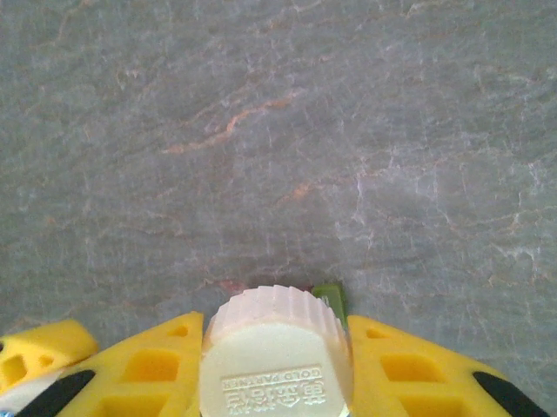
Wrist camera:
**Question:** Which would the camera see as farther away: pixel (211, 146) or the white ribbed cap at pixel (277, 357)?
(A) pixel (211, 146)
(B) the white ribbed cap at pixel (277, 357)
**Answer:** (A) pixel (211, 146)

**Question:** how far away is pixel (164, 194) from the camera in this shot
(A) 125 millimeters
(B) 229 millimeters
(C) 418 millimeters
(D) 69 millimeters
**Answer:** (C) 418 millimeters

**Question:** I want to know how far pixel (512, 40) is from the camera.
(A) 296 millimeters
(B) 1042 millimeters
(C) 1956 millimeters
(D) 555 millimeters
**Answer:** (A) 296 millimeters

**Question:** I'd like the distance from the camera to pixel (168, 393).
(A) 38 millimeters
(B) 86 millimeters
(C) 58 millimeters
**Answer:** (C) 58 millimeters

